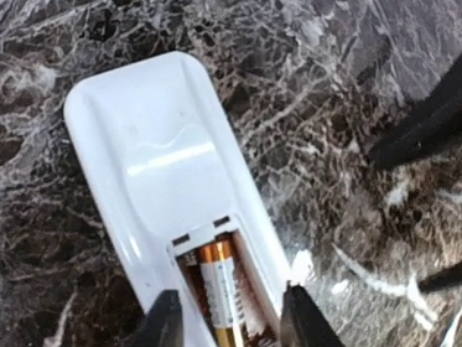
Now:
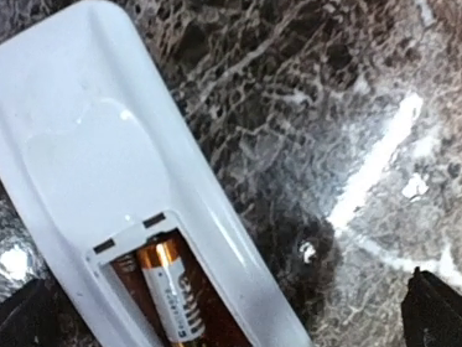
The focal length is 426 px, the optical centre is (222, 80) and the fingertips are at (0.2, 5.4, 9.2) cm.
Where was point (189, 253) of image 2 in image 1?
[239, 253]
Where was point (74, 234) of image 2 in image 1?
[159, 228]
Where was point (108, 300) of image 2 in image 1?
[178, 288]
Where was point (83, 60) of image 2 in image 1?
[181, 94]
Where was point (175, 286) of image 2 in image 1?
[229, 278]
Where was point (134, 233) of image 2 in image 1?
[205, 231]
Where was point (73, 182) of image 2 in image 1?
[161, 187]
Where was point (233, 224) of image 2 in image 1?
[272, 234]
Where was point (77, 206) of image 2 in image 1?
[162, 206]
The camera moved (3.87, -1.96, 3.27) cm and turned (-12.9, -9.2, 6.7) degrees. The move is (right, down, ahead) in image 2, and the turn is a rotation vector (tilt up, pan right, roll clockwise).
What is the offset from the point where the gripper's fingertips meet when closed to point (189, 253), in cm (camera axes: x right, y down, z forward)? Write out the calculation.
Match in image 1: (239, 253)
Lens distortion: large, but it has little effect on this depth
With the camera's turn undone = (239, 253) rotated by (12.9, 9.2, -6.7) degrees = (319, 145)
Shift in x = 319 − 189 = 130 px
Pixels from centre = 319 − 222 = 97 px
Depth = (focal length × move right − pixels from centre × move ahead) ÷ shift = (426 × 3.87 − 97 × 3.27) ÷ 130 = (1648.62 − 317.19) ÷ 130 = 1331.43 ÷ 130 = 10.2 cm
Right of the camera ≈ -0.8 cm
Down from the camera ≈ 4.4 cm
From the fingertips = (right, down, depth) − fingertips = (-0.8, 4.4, 10.2) − (0.2, 5.4, 9.2) = (-1.0, -1.0, 1.0) cm
Would the fingertips close on that exact spot? maybe
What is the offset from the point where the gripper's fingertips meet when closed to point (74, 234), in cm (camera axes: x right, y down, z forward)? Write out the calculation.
Match in image 1: (159, 228)
Lens distortion: large, but it has little effect on this depth
With the camera's turn undone = (159, 228) rotated by (12.9, 9.2, -6.7) degrees = (241, 128)
Shift in x = 241 − 74 = 167 px
Pixels from centre = 241 − 222 = 19 px
Depth = (focal length × move right − pixels from centre × move ahead) ÷ shift = (426 × 3.87 − 19 × 3.27) ÷ 167 = (1648.62 − 62.13) ÷ 167 = 1586.49 ÷ 167 = 9.5 cm
Right of the camera ≈ -3.6 cm
Down from the camera ≈ 3.8 cm
From the fingertips = (right, down, depth) − fingertips = (-3.6, 3.8, 9.5) − (0.2, 5.4, 9.2) = (-3.8, -1.6, 0.3) cm
Would the fingertips close on that exact spot? maybe
